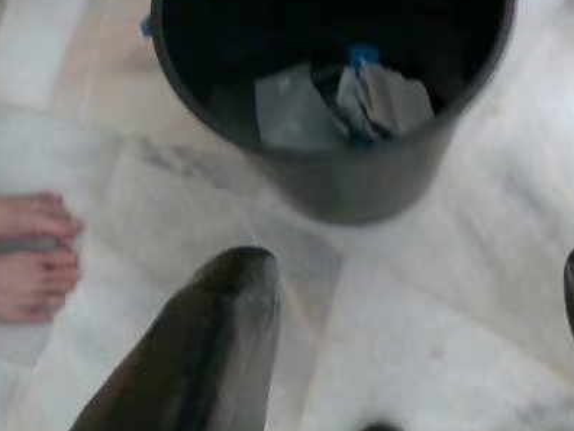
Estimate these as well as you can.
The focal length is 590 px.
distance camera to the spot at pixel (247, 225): 28.6 inches
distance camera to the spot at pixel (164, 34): 19.1 inches
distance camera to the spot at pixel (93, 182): 30.8 inches
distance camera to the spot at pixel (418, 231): 27.1 inches
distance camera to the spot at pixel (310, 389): 25.9 inches
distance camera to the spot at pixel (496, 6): 18.4 inches
